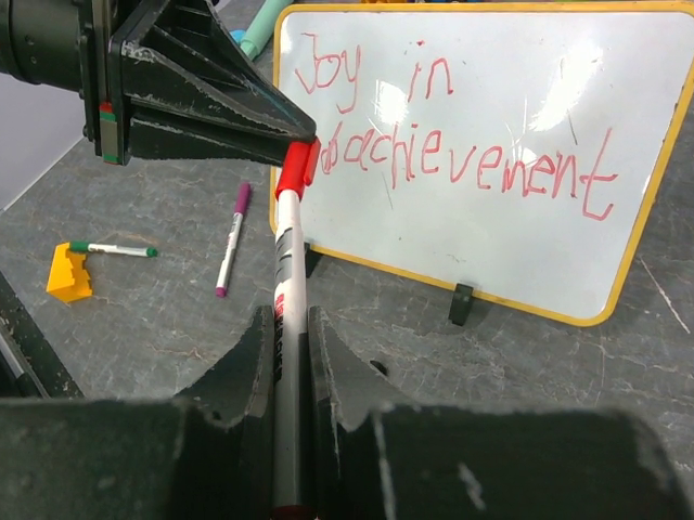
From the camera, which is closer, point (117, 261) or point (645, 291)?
point (645, 291)

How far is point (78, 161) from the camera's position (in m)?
0.656

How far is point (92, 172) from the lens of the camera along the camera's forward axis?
2.076ft

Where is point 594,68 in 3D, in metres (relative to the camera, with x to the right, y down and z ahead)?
(0.153, -0.119, 0.307)

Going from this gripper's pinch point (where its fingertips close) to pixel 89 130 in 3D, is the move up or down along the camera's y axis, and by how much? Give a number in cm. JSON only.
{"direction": "up", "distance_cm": 7.4}

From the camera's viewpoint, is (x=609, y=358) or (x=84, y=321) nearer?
(x=609, y=358)

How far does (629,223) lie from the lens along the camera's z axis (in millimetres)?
325

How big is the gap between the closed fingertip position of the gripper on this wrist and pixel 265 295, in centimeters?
32.2

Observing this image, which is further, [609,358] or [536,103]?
[609,358]

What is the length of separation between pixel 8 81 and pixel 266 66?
386mm

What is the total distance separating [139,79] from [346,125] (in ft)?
0.782

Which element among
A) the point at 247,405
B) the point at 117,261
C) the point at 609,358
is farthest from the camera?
the point at 117,261

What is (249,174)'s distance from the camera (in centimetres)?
55.2

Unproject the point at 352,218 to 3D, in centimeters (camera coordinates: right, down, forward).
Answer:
(0.4, -3.7, 42.1)

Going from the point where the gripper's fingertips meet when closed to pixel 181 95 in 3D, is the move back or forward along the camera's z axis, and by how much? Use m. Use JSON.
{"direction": "forward", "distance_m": 0.034}

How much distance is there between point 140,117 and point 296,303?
11.8cm

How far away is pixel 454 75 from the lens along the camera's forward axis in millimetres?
346

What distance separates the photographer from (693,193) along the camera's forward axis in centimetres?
41.3

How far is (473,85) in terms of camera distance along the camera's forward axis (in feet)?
1.123

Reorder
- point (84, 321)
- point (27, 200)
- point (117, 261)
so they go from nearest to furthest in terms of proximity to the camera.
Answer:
point (84, 321), point (117, 261), point (27, 200)

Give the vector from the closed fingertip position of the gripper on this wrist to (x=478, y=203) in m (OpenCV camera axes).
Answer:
(0.115, -0.061, 0.218)

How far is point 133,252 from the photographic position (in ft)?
1.728

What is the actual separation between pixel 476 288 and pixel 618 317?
106 mm

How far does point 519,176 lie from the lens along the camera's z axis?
347 millimetres

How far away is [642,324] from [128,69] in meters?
0.383

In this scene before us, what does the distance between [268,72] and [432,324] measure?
17.03 inches

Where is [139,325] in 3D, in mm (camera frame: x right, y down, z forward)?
(-223, 70, 481)
